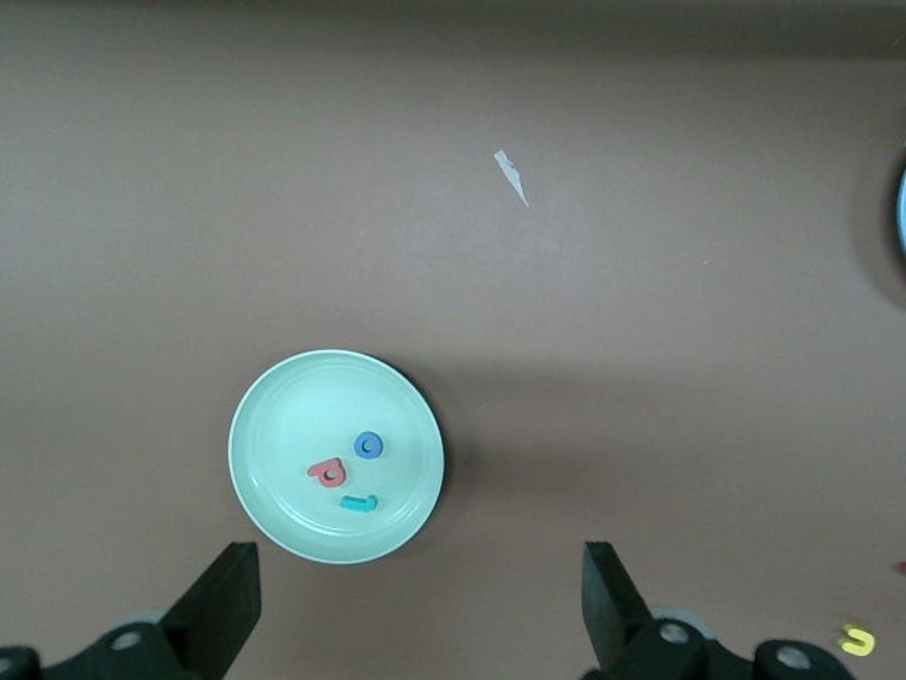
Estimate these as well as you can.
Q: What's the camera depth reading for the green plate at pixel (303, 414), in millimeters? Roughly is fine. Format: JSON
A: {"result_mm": 513}
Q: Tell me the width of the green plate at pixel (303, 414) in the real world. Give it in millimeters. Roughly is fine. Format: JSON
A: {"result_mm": 196}
